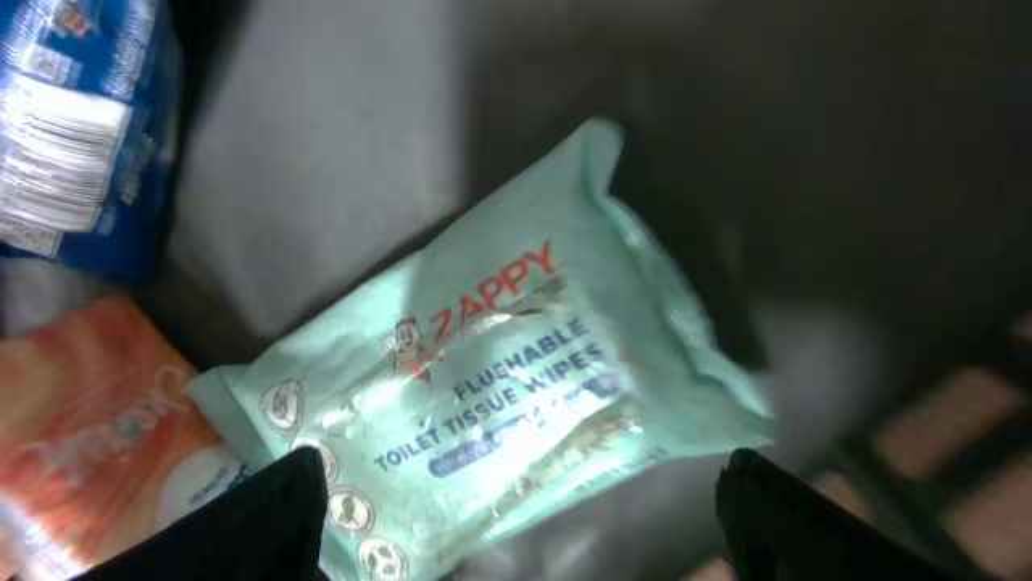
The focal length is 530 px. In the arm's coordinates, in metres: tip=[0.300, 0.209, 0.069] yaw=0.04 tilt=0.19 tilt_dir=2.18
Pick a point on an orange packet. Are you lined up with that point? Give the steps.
Orange packet: at (116, 460)
Spot straight below the gripper: (525, 421)
Error right in the image ~ -0.096 m
Error up in the image ~ -0.015 m
Image right, in the arm's axes = (cos(yaw), sin(yaw)) = (cos(0.04), sin(0.04)) = (0.999, 0.040)
Image up, in the arm's axes = (-sin(yaw), cos(yaw)) = (-0.040, 0.999)
Move = error right * image right + error up * image up = -0.096 * (0.999, 0.040) + (-0.015) * (-0.040, 0.999) = (-0.095, -0.019) m
New position = tip + move = (0.300, 0.209) + (-0.095, -0.019) = (0.205, 0.190) m
Length of the move = sqrt((-0.095)**2 + (-0.019)**2) = 0.097 m
Lined up (within 0.02 m)? 0.097 >= 0.02, so no
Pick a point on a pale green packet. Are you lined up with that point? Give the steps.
Pale green packet: at (513, 372)
Spot straight below the gripper: (525, 421)
Error right in the image ~ -0.003 m
Error up in the image ~ 0.011 m
Image right, in the arm's axes = (cos(yaw), sin(yaw)) = (cos(0.04), sin(0.04)) = (0.999, 0.040)
Image up, in the arm's axes = (-sin(yaw), cos(yaw)) = (-0.040, 0.999)
Move = error right * image right + error up * image up = -0.003 * (0.999, 0.040) + 0.011 * (-0.040, 0.999) = (-0.003, 0.011) m
New position = tip + move = (0.300, 0.209) + (-0.003, 0.011) = (0.297, 0.220) m
Length of the move = sqrt((-0.003)**2 + 0.011**2) = 0.011 m
Lined up (within 0.02 m)? 0.011 < 0.02, so yes
